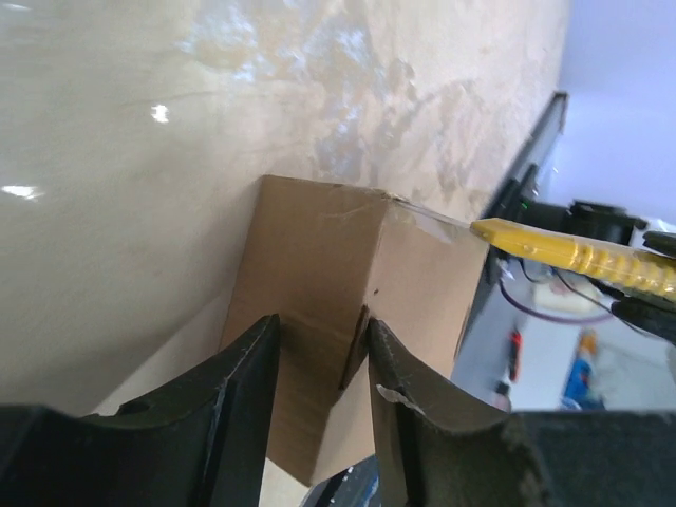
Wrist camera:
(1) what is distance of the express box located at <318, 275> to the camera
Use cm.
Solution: 14.4
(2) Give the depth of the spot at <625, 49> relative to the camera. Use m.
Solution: 0.610
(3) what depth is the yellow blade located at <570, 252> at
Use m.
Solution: 0.113
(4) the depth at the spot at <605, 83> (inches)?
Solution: 25.7
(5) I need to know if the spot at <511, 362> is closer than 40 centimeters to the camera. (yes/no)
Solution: no
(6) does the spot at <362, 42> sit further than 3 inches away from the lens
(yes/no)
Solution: yes
